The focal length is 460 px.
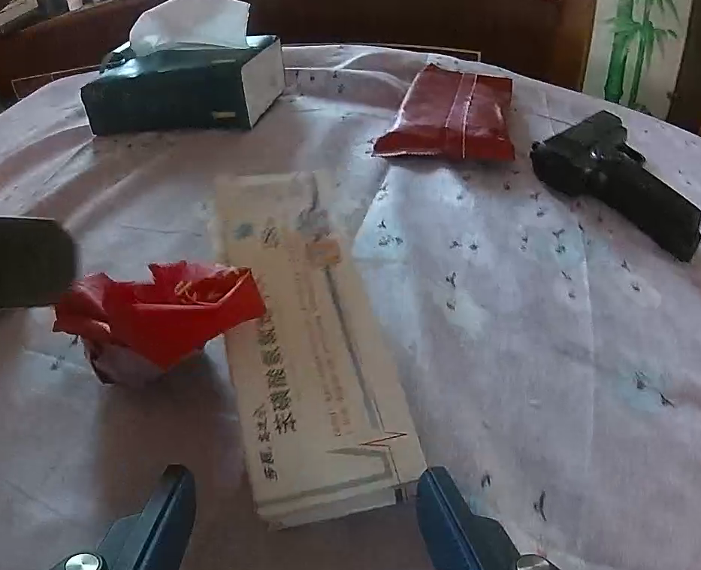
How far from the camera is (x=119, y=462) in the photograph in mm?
133

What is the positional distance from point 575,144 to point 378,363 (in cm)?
20.7

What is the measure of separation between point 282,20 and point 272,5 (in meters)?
0.027

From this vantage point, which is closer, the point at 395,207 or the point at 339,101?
the point at 395,207

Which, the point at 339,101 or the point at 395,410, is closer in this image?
the point at 395,410

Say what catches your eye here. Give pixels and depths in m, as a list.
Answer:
- carton [316,345]: 0.144 m
- wrapper [163,320]: 0.131 m

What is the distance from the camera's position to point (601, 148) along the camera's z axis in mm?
254

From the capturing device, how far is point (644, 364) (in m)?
0.161

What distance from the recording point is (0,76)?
2.485 ft

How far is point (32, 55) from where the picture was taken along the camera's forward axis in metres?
0.686

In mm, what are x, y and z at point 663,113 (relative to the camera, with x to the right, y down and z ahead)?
(552, -321, 638)

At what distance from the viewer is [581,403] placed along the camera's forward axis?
0.490ft

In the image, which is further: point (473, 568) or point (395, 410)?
point (395, 410)

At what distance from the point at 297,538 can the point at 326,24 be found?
0.613 m

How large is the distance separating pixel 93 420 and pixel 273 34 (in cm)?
59.0

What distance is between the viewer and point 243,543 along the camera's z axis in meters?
0.116

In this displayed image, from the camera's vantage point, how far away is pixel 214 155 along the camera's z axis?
0.282 metres

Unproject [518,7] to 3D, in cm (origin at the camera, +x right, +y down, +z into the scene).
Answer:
(22.5, -36.9, 49.8)
